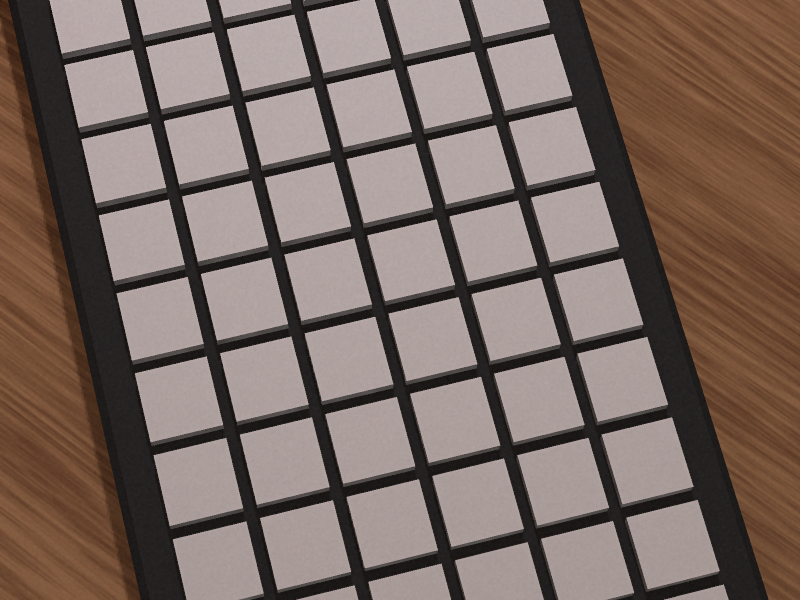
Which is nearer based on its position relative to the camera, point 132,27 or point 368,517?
point 368,517

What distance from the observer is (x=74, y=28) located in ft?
1.64

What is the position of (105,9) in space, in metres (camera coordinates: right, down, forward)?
(-0.068, -0.067, 0.503)

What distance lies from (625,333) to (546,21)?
7.7cm

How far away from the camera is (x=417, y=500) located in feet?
1.53

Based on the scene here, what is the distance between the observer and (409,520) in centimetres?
46.5

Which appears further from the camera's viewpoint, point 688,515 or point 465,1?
point 465,1

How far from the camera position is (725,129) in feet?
1.69

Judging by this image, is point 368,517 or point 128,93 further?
point 128,93

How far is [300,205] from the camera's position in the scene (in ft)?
1.60

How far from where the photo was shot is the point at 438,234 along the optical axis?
1.597 ft

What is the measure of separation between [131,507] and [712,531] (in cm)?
12.5

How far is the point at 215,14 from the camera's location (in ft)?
1.66

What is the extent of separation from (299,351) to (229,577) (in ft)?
0.17

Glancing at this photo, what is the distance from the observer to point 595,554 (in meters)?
0.46

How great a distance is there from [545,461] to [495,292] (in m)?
0.04

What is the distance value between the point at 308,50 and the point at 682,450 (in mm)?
126

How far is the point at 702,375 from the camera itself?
19.50 inches

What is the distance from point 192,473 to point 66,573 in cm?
3.8

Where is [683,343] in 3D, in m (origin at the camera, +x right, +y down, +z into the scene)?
(0.063, 0.010, 0.484)

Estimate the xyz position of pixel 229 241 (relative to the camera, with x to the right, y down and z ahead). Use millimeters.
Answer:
(-38, -13, 485)
